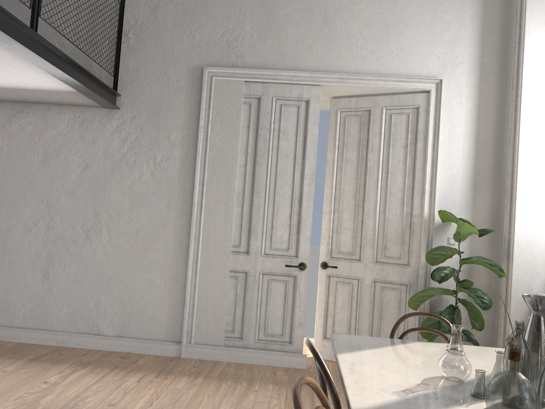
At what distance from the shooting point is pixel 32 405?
10.8ft

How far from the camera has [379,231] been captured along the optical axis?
483cm

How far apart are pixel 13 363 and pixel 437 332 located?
11.7ft

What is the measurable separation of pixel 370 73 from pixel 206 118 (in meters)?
1.71

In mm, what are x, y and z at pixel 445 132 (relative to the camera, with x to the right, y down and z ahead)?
(1700, -750, 4646)

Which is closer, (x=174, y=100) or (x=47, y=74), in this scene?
(x=47, y=74)

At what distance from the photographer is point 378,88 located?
15.6ft

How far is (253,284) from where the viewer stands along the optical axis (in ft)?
15.5

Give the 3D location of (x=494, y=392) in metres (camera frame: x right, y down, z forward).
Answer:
(0.70, 0.58, 1.48)

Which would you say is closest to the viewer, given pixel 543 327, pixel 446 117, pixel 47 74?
pixel 543 327

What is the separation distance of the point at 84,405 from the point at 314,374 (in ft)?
6.79

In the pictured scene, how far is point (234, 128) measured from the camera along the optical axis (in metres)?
4.78

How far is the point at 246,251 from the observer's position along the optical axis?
4758mm

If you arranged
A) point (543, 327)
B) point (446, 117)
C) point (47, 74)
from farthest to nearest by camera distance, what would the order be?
point (446, 117), point (47, 74), point (543, 327)

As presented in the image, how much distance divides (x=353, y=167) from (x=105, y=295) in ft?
9.44

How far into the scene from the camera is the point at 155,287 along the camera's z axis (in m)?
4.76

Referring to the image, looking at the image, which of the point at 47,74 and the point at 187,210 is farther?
the point at 187,210

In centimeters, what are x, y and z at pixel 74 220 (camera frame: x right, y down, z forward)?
(-203, 12, 484)

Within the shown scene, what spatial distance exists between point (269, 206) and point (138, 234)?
53.8 inches

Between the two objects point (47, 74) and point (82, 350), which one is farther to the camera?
point (82, 350)

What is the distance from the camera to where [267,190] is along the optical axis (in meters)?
4.75

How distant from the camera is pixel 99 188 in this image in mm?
4842

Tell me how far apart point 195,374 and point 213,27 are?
3.40m
